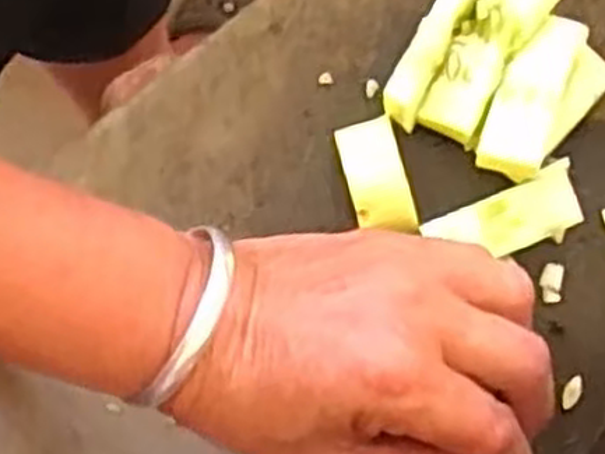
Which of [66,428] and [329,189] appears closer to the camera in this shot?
[329,189]

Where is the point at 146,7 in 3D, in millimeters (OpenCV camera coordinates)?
(-80, -113, 515)

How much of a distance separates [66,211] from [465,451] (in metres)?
0.144

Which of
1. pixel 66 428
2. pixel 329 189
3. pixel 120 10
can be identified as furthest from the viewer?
pixel 66 428

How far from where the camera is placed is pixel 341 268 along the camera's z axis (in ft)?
1.048

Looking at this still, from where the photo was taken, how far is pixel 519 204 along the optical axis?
1.178 feet

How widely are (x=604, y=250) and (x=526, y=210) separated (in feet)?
0.121

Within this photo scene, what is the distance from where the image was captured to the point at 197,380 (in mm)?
310

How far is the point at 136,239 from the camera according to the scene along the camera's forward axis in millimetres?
316

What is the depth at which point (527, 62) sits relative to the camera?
36.2 centimetres

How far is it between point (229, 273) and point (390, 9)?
0.429 feet

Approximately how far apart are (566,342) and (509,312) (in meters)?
0.057

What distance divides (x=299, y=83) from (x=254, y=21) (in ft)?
0.098

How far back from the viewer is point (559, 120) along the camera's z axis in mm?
361

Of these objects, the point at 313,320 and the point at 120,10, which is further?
the point at 120,10

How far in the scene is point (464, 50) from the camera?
365mm

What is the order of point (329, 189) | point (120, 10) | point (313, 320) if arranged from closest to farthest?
point (313, 320), point (329, 189), point (120, 10)

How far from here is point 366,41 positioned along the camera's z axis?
0.378 m

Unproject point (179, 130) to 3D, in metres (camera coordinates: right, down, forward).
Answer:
(-0.046, -0.036, 0.372)

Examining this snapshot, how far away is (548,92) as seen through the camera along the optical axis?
14.20 inches

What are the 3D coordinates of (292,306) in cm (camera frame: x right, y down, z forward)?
(-0.3, 2.5, 31.4)

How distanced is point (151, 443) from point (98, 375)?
0.445 m

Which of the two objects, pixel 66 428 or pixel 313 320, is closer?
pixel 313 320
